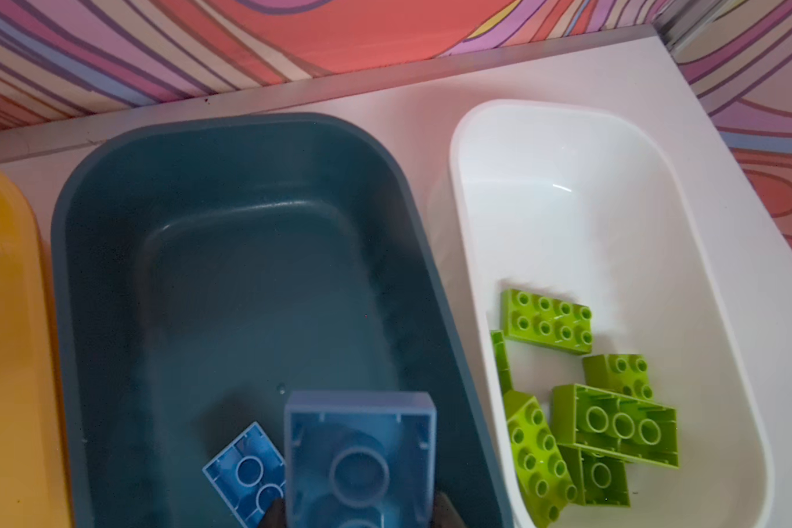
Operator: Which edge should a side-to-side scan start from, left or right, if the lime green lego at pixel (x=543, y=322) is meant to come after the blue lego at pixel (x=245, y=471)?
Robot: left
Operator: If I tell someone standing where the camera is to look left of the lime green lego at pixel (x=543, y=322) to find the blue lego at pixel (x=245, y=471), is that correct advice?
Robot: yes
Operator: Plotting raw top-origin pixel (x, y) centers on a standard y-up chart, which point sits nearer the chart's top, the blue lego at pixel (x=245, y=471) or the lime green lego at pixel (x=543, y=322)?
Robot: the blue lego
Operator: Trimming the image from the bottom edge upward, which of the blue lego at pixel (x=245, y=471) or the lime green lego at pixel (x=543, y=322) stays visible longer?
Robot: the lime green lego
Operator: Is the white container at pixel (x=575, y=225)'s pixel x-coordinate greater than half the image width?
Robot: yes
